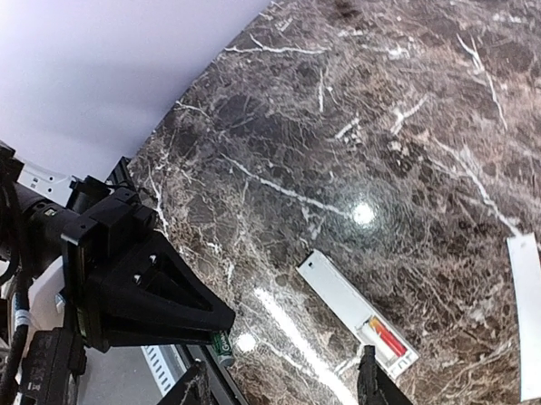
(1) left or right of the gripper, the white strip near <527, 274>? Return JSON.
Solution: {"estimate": "right"}
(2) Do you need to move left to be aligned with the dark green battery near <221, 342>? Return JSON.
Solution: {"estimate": true}
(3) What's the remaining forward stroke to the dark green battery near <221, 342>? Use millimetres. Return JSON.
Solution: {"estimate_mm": 59}
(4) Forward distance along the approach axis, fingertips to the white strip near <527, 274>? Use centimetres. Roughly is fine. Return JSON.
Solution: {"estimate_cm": 11}
